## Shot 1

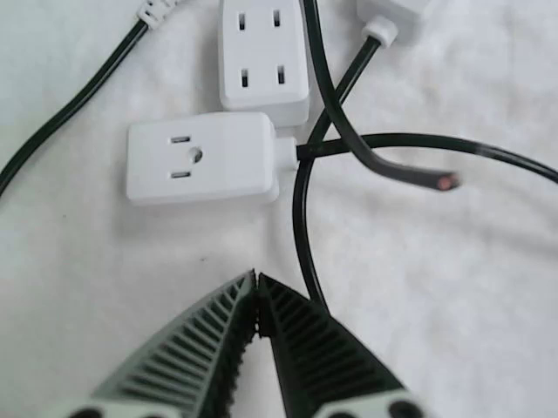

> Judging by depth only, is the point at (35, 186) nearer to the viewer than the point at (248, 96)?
Nope.
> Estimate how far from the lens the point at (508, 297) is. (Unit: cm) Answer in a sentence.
That's 15.2 centimetres.
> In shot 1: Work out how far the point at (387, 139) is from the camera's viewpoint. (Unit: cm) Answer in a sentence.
The depth is 15.5 centimetres.
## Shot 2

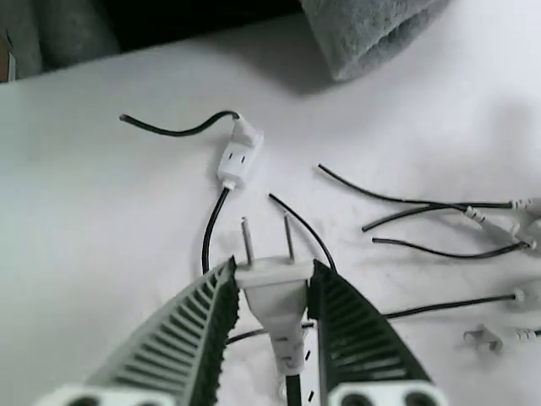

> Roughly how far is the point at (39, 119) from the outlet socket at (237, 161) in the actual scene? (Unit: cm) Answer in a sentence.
They're about 19.8 centimetres apart.
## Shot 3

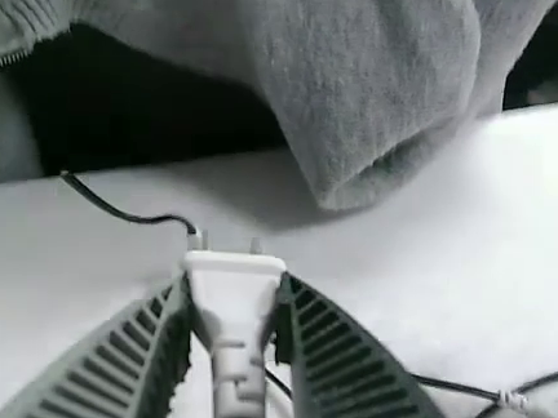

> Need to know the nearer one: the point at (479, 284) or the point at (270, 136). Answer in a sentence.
I'd say the point at (479, 284).
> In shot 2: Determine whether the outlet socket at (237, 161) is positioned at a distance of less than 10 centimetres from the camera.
Nope.
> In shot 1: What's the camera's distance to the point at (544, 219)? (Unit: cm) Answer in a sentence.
It's 15.4 centimetres away.
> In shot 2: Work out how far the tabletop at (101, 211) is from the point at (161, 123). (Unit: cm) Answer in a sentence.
The distance is about 9.6 centimetres.
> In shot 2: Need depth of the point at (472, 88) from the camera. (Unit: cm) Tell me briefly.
Somewhere near 35.5 centimetres.
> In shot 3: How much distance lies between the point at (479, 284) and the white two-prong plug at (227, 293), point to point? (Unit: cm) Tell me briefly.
28.2 centimetres or so.
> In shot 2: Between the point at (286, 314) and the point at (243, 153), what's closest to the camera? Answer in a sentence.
That's the point at (286, 314).
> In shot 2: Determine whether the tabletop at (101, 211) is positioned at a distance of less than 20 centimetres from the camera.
Nope.
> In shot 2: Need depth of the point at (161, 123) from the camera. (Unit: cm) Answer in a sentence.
It's about 35.5 centimetres away.
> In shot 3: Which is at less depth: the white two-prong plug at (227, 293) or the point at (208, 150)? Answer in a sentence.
The white two-prong plug at (227, 293) is in front.
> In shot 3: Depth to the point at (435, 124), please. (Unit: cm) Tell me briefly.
Roughly 39.6 centimetres from the viewpoint.
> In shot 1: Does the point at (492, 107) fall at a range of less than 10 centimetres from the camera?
Nope.
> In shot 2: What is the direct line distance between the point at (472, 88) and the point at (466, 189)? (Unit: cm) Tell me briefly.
Straight line: 10.5 centimetres.
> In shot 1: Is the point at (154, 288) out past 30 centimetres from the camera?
Nope.
